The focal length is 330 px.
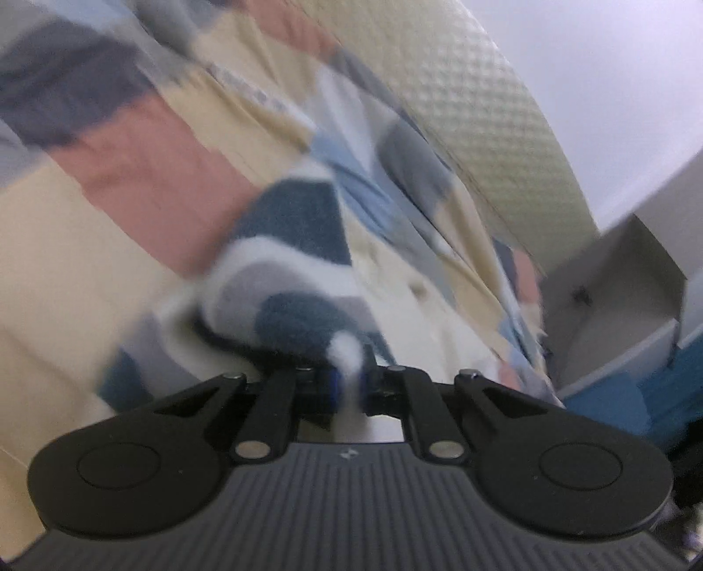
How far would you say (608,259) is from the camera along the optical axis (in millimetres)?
1321

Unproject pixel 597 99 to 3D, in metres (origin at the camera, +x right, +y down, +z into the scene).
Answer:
(0.984, -0.702, 0.896)

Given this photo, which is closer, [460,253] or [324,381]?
[324,381]

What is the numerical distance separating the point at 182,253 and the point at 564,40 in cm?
132.8

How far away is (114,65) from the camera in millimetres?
220

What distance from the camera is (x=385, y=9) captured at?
69.2 centimetres

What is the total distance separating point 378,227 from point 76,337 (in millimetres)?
447

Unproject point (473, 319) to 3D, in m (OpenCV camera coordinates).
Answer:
(0.246, 0.089, 0.631)

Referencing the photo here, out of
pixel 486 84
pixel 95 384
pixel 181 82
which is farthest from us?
pixel 486 84

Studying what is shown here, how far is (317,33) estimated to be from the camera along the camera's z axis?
1.674ft

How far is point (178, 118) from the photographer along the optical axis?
12.56 inches

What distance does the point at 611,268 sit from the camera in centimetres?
136.5

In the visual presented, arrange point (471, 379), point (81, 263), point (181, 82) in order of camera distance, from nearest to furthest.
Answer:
point (471, 379), point (81, 263), point (181, 82)

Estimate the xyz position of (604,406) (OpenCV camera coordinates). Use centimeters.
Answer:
(124.0, 64.2, 115.8)

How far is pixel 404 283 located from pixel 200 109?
0.361m

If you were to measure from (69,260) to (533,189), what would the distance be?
4.230 ft

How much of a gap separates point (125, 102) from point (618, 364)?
1.926 metres

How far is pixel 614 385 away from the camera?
1.178 metres

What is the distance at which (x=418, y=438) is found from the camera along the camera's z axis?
6.4 centimetres

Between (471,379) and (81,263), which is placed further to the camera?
(81,263)

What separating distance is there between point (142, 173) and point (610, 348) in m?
1.881

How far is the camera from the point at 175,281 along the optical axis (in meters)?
0.232
